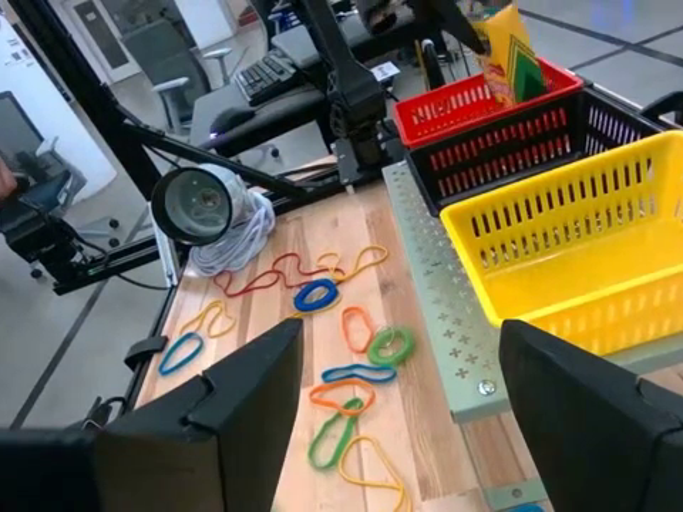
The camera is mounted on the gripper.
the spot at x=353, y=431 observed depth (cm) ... 41.9
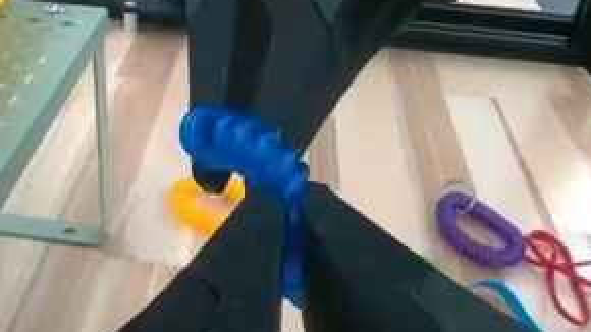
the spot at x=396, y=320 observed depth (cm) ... 6.6
